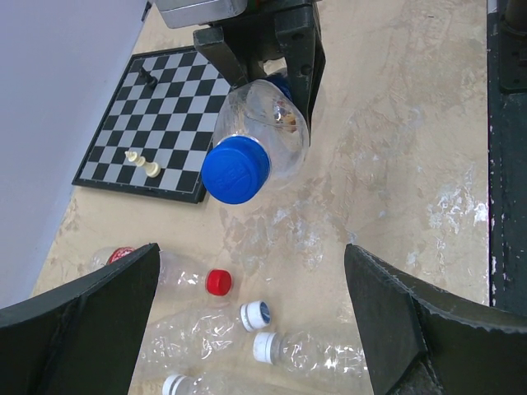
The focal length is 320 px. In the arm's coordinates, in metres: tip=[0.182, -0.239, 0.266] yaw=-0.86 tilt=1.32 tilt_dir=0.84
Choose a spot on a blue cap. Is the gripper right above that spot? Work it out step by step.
Blue cap: at (236, 166)
Where the gripper would land: (355, 311)
Gap right in the image ~ -0.003 m
Gap up in the image ~ 0.041 m
Image right, in the arm's axes = (cos(yaw), sin(yaw)) = (cos(-0.86), sin(-0.86)) = (0.652, -0.758)
Image up, in the arm's axes = (-sin(yaw), cos(yaw)) = (0.758, 0.652)
Move = gap right * image right + gap up * image up = -0.003 * (0.652, -0.758) + 0.041 * (0.758, 0.652) = (0.029, 0.029) m
Goal = tip + move = (0.182, -0.239) + (0.029, 0.029) = (0.211, -0.210) m
Length of the move = sqrt(0.029**2 + 0.029**2) = 0.041 m
Lined up (within 0.02 m)? 0.041 >= 0.02, so no
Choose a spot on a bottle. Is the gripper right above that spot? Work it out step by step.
Bottle: at (193, 336)
Where the gripper would land: (355, 311)
Gap right in the image ~ -0.175 m
Gap up in the image ~ -0.025 m
Image right, in the arm's axes = (cos(yaw), sin(yaw)) = (cos(-0.86), sin(-0.86)) = (0.652, -0.758)
Image up, in the arm's axes = (-sin(yaw), cos(yaw)) = (0.758, 0.652)
Move = gap right * image right + gap up * image up = -0.175 * (0.652, -0.758) + (-0.025) * (0.758, 0.652) = (-0.133, 0.116) m
Goal = tip + move = (0.182, -0.239) + (-0.133, 0.116) = (0.049, -0.123) m
Length of the move = sqrt((-0.133)**2 + 0.116**2) = 0.176 m
Lined up (within 0.02 m)? 0.176 >= 0.02, so no
